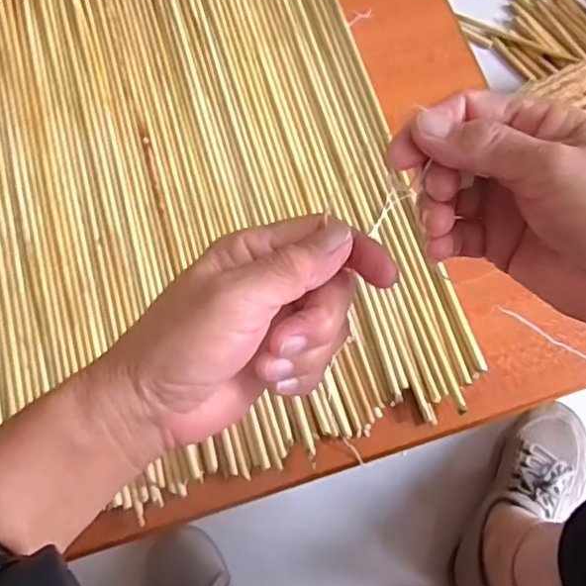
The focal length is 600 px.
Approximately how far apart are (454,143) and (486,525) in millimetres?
506

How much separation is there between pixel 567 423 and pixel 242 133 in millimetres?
489

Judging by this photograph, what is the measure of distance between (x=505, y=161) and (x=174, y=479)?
0.37 metres

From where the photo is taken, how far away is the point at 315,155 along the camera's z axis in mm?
561

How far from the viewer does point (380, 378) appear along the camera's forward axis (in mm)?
494

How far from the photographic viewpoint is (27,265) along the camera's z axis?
1.832 feet

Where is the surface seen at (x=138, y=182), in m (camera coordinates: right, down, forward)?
(-0.146, -0.106, 0.572)

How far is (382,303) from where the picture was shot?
50.6cm

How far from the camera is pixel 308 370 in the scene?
0.28 m

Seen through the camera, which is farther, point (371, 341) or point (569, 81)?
point (569, 81)

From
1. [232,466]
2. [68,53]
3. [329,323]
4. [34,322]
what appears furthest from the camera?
[68,53]

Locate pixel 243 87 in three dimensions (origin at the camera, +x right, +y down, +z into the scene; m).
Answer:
(-0.049, -0.205, 0.590)

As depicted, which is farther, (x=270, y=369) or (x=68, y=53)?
(x=68, y=53)

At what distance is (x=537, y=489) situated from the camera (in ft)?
2.03

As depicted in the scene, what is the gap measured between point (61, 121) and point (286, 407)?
36.2cm

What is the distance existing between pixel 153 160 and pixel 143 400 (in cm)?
37.0

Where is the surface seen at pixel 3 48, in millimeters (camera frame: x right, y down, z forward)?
(-299, -254, 628)

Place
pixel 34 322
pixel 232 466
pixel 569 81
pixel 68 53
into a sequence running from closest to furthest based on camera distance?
1. pixel 232 466
2. pixel 34 322
3. pixel 68 53
4. pixel 569 81

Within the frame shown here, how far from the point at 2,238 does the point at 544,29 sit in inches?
30.86

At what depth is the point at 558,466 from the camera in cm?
63.9

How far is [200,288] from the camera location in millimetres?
258

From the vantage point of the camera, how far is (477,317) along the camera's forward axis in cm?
51.1

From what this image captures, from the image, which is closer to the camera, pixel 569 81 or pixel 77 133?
pixel 77 133
